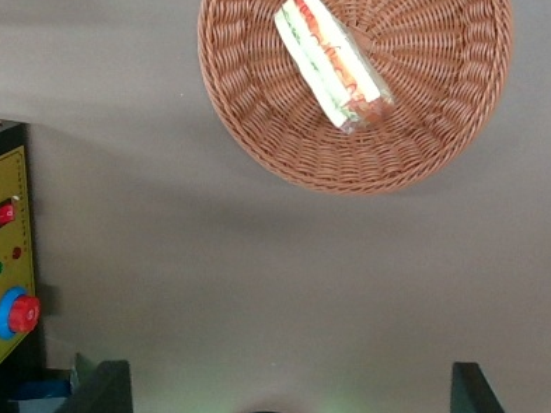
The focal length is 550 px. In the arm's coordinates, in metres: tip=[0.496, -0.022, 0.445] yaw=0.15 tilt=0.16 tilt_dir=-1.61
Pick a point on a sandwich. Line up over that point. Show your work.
Sandwich: at (332, 59)
Spot straight below the gripper: (334, 112)
Offset right in the image: about 0.002 m
Offset up in the image: about 0.063 m
Image right, in the arm's axes = (cos(yaw), sin(yaw)) = (cos(0.15), sin(0.15)) = (0.989, 0.149)
Image up, in the arm's axes = (-sin(yaw), cos(yaw)) = (-0.149, 0.989)
Move = offset right * image right + offset up * image up = 0.002 * (0.989, 0.149) + 0.063 * (-0.149, 0.989) = (-0.007, 0.063) m
New position = tip + move = (0.496, -0.022) + (-0.007, 0.063) = (0.489, 0.041) m
Distance to move = sqrt((-0.007)^2 + 0.063^2) = 0.063 m
Lined up before the move (within 0.02 m)? 0.063 >= 0.02, so no
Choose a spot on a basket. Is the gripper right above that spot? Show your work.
Basket: at (445, 119)
Spot straight below the gripper: (334, 112)
Offset right in the image: about 0.114 m
Offset up in the image: about -0.004 m
Image right, in the arm's axes = (cos(yaw), sin(yaw)) = (cos(0.15), sin(0.15)) = (0.989, 0.149)
Image up, in the arm's axes = (-sin(yaw), cos(yaw)) = (-0.149, 0.989)
Move = offset right * image right + offset up * image up = 0.114 * (0.989, 0.149) + (-0.004) * (-0.149, 0.989) = (0.113, 0.013) m
New position = tip + move = (0.496, -0.022) + (0.113, 0.013) = (0.609, -0.009) m
Distance to move = sqrt(0.113^2 + 0.013^2) = 0.114 m
Lined up (within 0.02 m)? 0.114 >= 0.02, so no
